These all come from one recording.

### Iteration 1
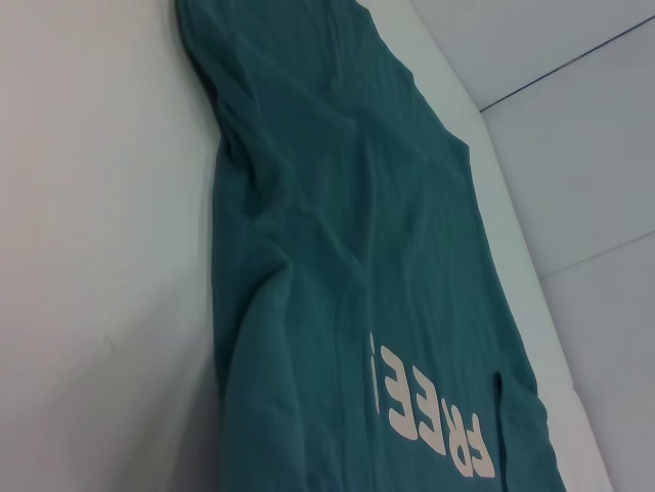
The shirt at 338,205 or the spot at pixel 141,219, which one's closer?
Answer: The closer one is the spot at pixel 141,219.
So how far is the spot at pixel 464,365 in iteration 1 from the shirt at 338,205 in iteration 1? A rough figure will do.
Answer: The distance is about 18 centimeters.
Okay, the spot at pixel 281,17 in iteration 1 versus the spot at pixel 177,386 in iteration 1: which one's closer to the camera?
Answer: I'd say the spot at pixel 177,386 in iteration 1.

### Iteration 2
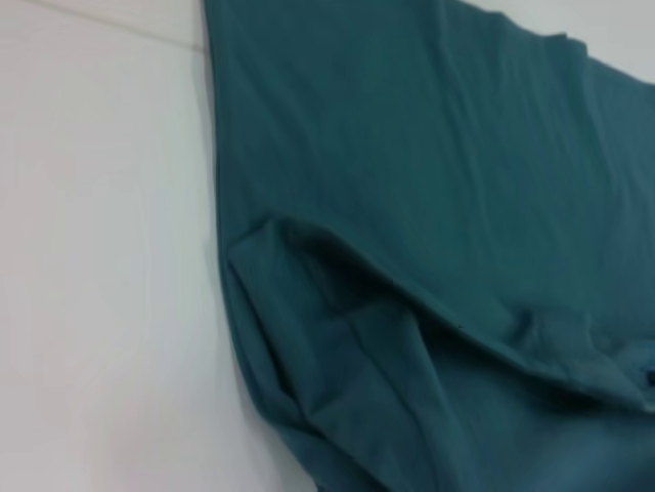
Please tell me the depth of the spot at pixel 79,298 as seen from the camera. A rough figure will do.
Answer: Somewhere near 24 centimeters.
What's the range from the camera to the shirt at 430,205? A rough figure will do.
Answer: Roughly 36 centimeters.
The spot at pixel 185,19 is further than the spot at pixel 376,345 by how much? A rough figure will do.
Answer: Around 5 centimeters, I think.
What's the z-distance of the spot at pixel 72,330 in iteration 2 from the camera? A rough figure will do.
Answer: Approximately 23 centimeters.
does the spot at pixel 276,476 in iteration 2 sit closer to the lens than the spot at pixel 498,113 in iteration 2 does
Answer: Yes

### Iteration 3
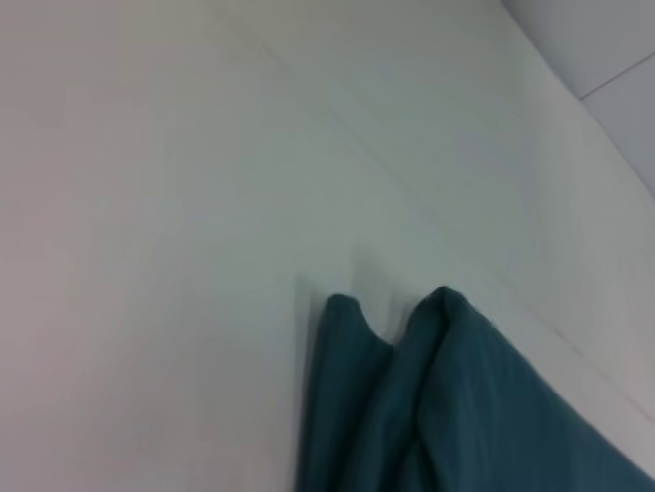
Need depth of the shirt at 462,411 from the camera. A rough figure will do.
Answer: About 28 centimeters from the camera.
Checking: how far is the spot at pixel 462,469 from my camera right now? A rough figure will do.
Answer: 26 centimeters from the camera.
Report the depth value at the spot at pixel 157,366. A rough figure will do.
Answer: Roughly 19 centimeters from the viewpoint.
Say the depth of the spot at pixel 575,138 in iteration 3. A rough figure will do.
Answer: Estimated at 81 centimeters.
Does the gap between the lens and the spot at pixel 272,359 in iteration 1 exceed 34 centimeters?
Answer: No
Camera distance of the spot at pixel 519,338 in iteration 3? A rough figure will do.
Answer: The camera is 40 centimeters from the spot at pixel 519,338 in iteration 3.
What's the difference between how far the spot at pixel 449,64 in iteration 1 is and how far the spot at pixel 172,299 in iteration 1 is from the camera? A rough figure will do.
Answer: By about 88 centimeters.
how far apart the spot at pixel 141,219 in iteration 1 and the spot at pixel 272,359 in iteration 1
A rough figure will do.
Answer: Roughly 7 centimeters.
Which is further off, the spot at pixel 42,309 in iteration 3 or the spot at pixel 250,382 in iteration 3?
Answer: That would be the spot at pixel 250,382 in iteration 3.
